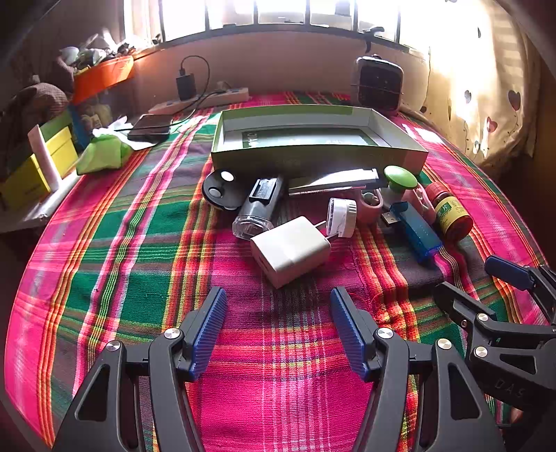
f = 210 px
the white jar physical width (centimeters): 2
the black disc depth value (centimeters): 17
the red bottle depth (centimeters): 14
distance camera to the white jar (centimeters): 14
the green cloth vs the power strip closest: green cloth
